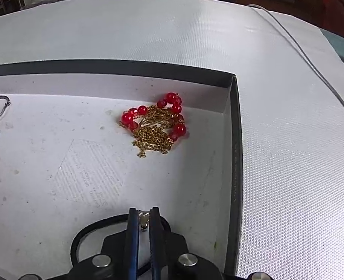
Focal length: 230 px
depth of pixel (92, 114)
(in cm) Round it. 19
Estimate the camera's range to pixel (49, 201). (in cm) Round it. 14
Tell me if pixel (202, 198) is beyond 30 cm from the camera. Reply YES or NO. NO.
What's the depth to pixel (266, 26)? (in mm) 330
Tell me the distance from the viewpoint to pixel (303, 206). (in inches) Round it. 6
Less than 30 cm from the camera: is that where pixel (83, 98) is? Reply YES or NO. YES.
